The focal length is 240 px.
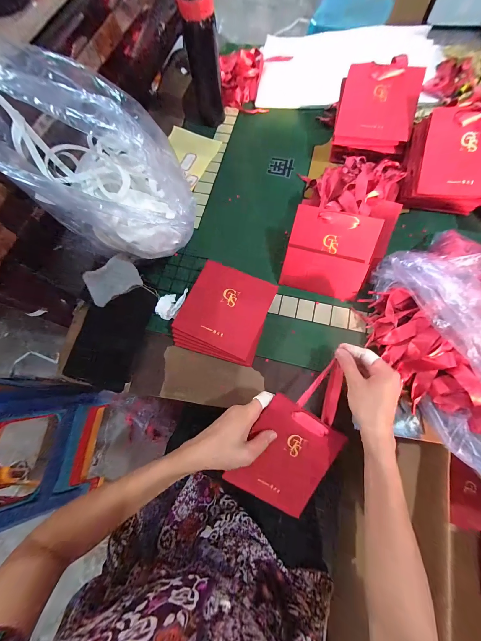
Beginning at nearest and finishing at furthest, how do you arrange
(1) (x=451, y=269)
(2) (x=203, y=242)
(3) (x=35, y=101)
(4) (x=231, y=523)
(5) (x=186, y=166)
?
(3) (x=35, y=101) < (1) (x=451, y=269) < (4) (x=231, y=523) < (2) (x=203, y=242) < (5) (x=186, y=166)

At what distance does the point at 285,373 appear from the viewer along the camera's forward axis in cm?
39.7

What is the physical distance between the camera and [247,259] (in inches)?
18.81

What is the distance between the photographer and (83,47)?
1.173 ft

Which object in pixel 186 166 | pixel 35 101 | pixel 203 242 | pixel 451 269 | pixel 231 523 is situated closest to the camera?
pixel 35 101

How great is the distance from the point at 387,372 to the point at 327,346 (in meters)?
0.103

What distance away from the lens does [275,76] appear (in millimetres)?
603

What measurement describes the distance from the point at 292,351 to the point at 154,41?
710 millimetres

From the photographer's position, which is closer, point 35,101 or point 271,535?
point 35,101

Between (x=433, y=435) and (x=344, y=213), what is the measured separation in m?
0.368

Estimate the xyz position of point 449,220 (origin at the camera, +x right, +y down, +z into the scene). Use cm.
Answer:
(39.9, -19.1, 45.4)

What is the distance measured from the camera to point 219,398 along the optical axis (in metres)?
0.404

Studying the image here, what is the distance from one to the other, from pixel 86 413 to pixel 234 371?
0.545 meters

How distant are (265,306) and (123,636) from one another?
0.393 metres

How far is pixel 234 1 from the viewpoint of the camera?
4.514 ft

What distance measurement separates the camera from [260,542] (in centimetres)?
37.6

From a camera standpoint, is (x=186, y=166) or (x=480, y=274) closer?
(x=480, y=274)

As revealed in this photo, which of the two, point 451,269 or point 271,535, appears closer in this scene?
point 451,269

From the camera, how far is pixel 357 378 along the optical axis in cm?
33.6

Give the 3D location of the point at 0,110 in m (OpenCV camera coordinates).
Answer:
(-0.274, -0.240, 0.271)

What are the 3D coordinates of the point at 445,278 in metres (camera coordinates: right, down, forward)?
(0.278, -0.056, 0.323)

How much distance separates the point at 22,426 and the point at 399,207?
1303 mm

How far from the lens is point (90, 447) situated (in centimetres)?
74.3
